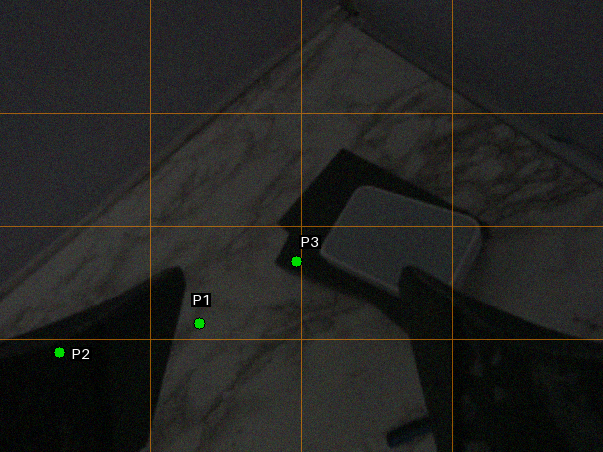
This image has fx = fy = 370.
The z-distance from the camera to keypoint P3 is 362 millimetres.
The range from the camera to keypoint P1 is 415 millimetres.
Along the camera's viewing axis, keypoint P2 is 76 millimetres out.
